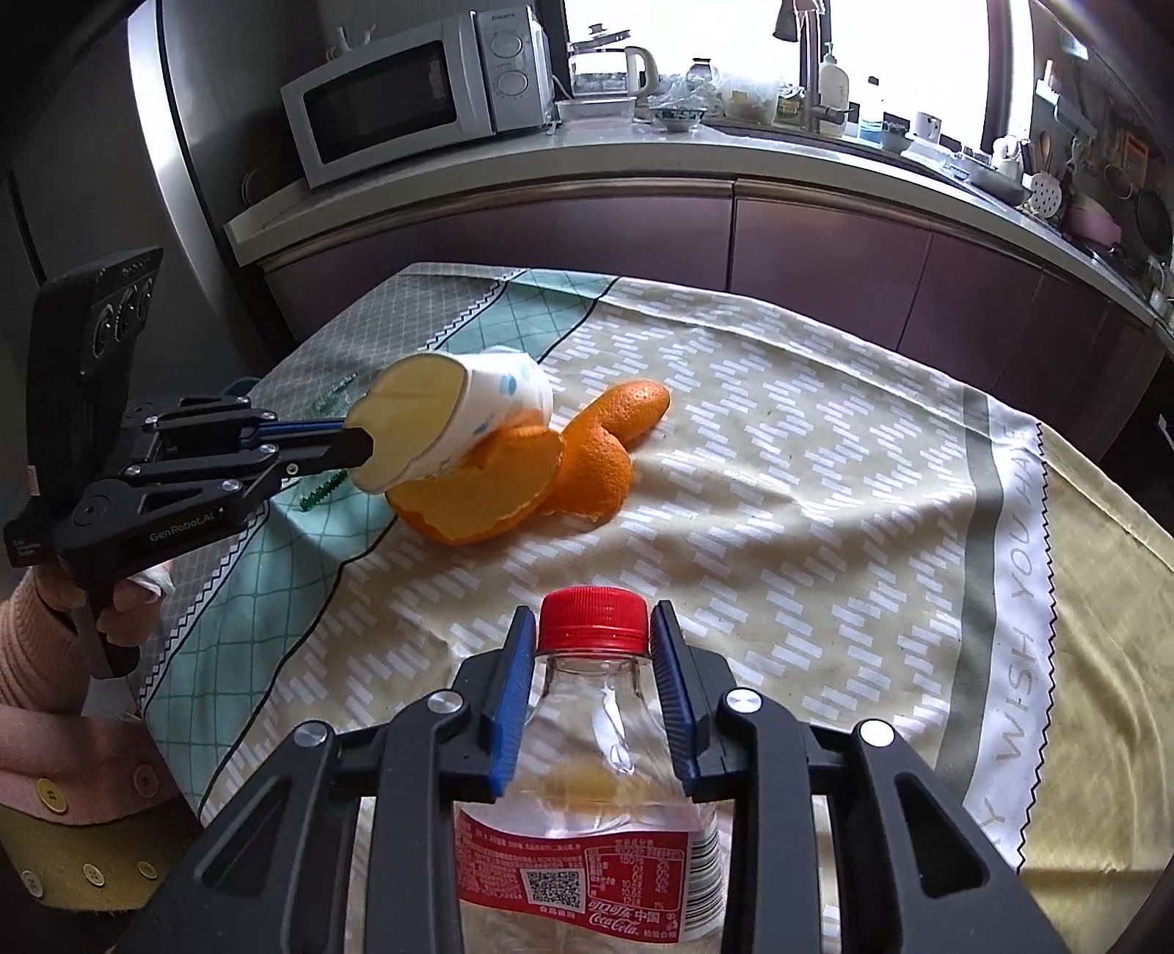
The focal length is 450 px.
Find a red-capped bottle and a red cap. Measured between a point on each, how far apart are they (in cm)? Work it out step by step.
Red-capped bottle: pixel (593, 853), depth ≈ 7.2 cm
Red cap: pixel (580, 617), depth ≈ 11.1 cm
Offset across the image ≈ 4.2 cm
Depth offset = 11.1 − 7.2 = 3.9 cm
Total distance = √(offset across the image² + depth offset²) = √(4.2² + 3.9²) = 5.7 cm
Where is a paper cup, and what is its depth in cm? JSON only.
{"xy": [434, 405], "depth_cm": 15.7}
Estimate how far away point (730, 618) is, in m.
0.167
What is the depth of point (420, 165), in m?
0.483
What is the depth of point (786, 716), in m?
0.070
